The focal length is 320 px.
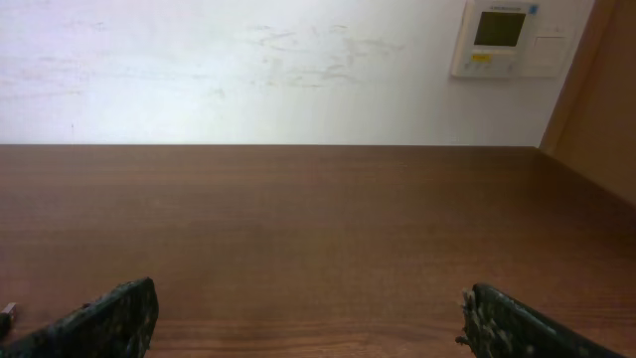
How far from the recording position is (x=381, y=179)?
52.8cm

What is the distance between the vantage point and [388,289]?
0.32 metres

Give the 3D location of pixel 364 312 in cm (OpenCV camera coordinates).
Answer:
(4.5, 12.4, 29.6)

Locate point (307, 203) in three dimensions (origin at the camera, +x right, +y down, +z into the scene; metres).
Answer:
(-0.011, 0.036, 0.453)

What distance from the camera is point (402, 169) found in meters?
0.57

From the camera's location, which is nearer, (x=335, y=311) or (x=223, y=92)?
(x=335, y=311)

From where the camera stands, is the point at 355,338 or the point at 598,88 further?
the point at 598,88

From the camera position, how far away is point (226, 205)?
441 mm

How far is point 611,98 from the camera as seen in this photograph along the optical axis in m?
0.55

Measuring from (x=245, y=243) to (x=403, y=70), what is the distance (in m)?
0.42

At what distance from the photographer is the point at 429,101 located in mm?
623

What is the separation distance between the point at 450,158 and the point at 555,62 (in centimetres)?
26.8

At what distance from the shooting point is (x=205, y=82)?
55.9 centimetres

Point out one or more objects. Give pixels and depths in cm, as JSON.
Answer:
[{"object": "wall panel", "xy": [502, 39], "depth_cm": 57.0}]

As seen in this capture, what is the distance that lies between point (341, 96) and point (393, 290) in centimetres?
38.3

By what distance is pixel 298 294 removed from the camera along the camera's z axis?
1.021 feet

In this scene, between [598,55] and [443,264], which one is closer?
[443,264]

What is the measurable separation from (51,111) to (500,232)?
0.74 m
